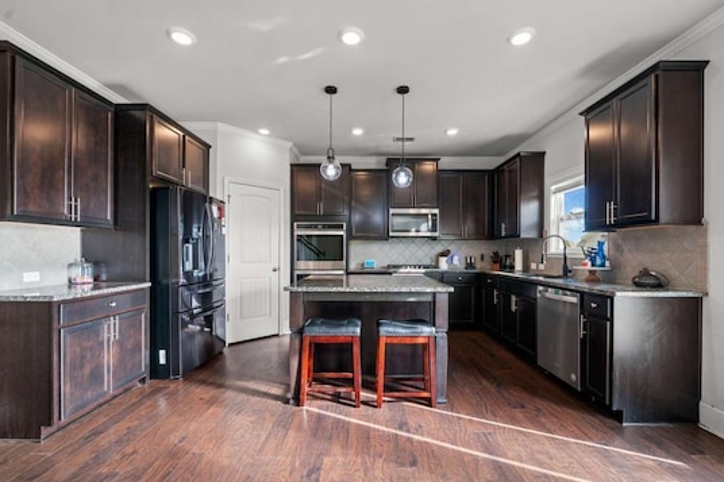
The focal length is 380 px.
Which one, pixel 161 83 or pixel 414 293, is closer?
pixel 414 293

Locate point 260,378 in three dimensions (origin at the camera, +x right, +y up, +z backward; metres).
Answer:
(-0.91, -1.23, -3.39)

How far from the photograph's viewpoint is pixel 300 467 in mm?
1960

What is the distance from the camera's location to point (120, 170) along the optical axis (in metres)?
3.33

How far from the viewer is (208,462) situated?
202 centimetres

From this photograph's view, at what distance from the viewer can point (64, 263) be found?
3.14m

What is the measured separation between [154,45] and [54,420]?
2.58 meters

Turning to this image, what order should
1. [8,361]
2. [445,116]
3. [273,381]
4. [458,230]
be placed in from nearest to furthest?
[8,361] → [273,381] → [445,116] → [458,230]

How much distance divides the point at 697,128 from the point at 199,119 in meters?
4.57

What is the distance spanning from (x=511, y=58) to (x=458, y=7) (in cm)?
84

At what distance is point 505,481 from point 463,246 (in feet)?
14.9

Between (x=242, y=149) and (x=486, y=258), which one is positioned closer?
(x=242, y=149)

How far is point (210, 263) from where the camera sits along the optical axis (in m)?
3.89

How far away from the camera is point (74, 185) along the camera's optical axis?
9.28 feet

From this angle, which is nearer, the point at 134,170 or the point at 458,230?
the point at 134,170

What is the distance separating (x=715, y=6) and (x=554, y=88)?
1266 millimetres

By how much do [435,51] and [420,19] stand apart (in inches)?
17.2

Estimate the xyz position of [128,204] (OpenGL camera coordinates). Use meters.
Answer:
(-1.99, 0.31, -3.32)

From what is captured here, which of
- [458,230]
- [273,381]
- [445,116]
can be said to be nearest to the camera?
[273,381]

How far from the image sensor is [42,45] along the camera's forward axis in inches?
114

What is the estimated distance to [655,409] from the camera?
2.47 m

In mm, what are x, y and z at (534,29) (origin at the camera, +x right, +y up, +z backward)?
(1147, 1404, -2608)

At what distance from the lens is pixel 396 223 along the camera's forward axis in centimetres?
583
